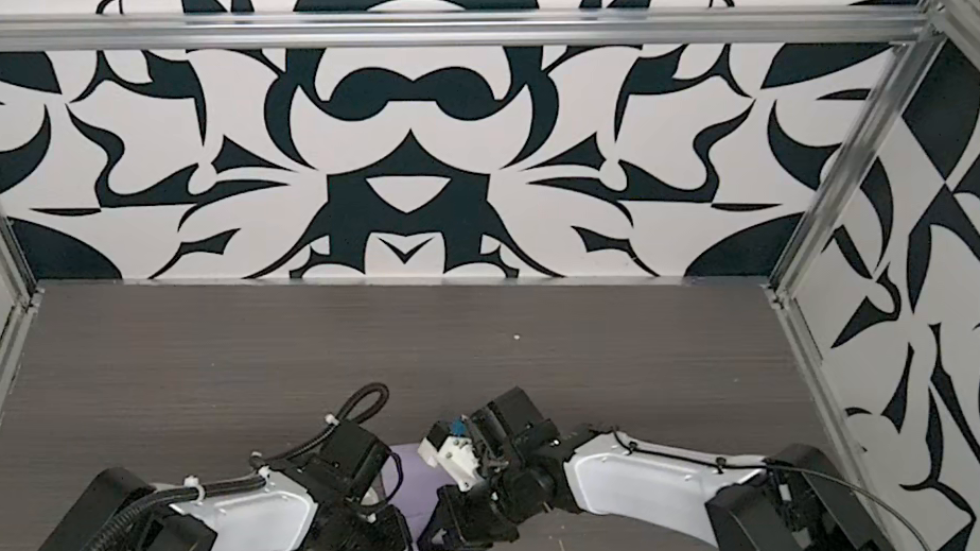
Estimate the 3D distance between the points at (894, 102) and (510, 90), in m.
0.487
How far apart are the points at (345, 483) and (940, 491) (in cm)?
72.7
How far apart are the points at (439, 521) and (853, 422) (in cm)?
65.4
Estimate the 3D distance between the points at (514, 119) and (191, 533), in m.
0.776
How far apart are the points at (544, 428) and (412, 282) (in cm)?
50.5
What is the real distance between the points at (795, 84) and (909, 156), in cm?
16.6
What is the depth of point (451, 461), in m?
0.908
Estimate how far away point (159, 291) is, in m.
1.277
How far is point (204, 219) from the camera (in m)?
1.192
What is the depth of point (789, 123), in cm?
108.5
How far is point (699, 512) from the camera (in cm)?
57.8
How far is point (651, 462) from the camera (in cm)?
63.7
